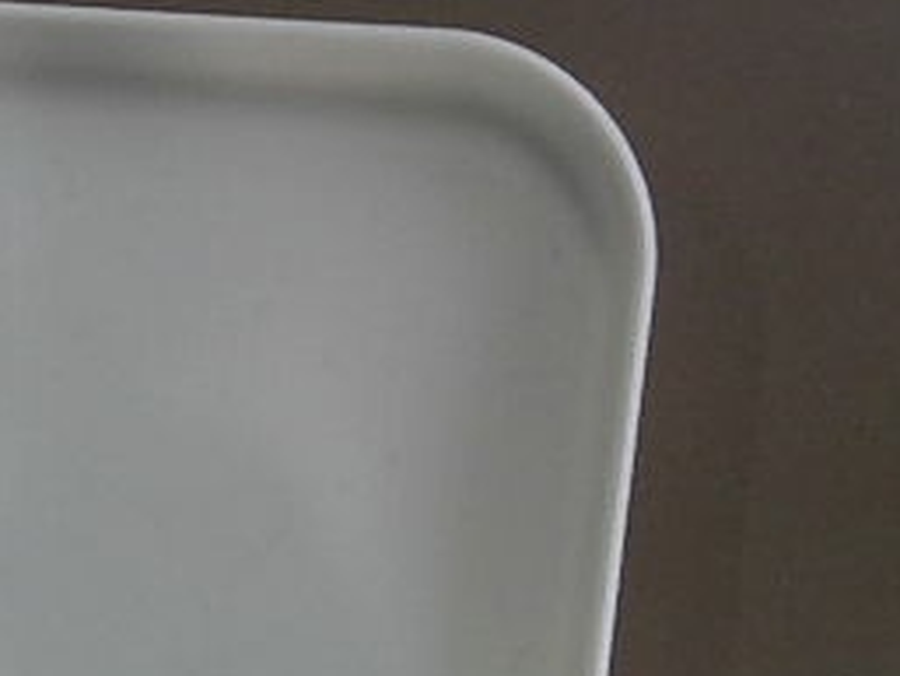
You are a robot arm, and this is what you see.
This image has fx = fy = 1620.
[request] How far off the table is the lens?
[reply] 277 millimeters
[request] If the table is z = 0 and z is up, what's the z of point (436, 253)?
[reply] 0 millimeters
